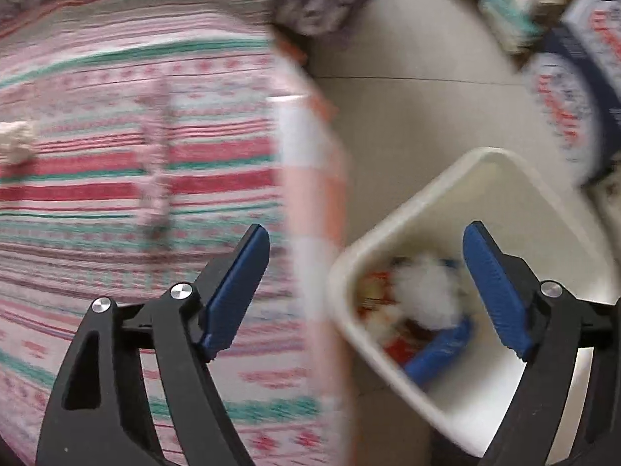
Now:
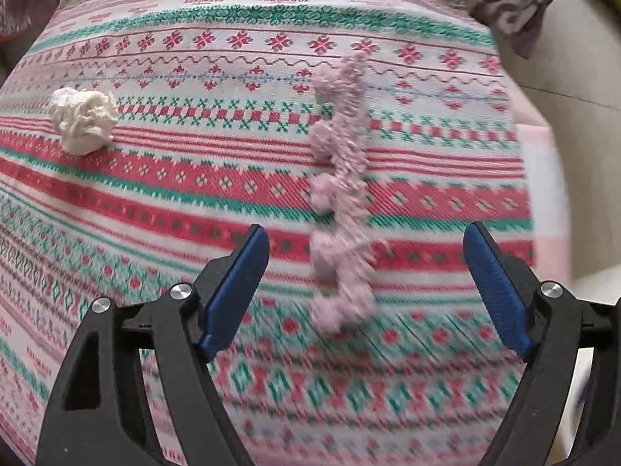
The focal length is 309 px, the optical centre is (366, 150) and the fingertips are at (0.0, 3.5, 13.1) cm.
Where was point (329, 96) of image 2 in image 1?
[151, 102]
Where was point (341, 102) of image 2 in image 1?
[157, 104]
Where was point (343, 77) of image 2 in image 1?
[160, 89]
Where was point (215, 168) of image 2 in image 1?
[92, 156]
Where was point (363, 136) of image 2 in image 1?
[168, 122]
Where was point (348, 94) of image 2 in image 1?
[162, 99]
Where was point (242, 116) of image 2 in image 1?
[106, 123]
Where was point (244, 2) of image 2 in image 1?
[108, 50]
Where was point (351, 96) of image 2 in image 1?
[164, 100]
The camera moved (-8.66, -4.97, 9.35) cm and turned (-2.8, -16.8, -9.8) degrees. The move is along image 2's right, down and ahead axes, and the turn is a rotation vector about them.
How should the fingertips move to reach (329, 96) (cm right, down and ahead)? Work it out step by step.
Match in image 1: (151, 102)
Lens distortion: too large to triangulate
Depth ≈ 16.5 cm
Right of the camera = (x - centre x) × depth / focal length = (329 - 366) × 16.5 / 309 = -2.0 cm
Down from the camera = (y - centre y) × depth / focal length = (96 - 150) × 16.5 / 309 = -2.9 cm
Offset = (right, down, depth) - fingertips = (-2.0, -2.9, 16.5) - (0.0, 3.5, 13.1) = (-2.0, -6.4, 3.4) cm
If I closed now, would that point be between the fingertips? no
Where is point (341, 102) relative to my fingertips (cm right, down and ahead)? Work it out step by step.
Match in image 1: (157, 104)
Lens distortion: too large to triangulate
Depth ≈ 16.1 cm
Right of the camera = (x - centre x) × depth / focal length = (341 - 366) × 16.1 / 309 = -1.3 cm
Down from the camera = (y - centre y) × depth / focal length = (102 - 150) × 16.1 / 309 = -2.5 cm
Offset = (right, down, depth) - fingertips = (-1.3, -2.5, 16.1) - (0.0, 3.5, 13.1) = (-1.3, -6.0, 3.0) cm
If I closed now, would that point be between the fingertips? no
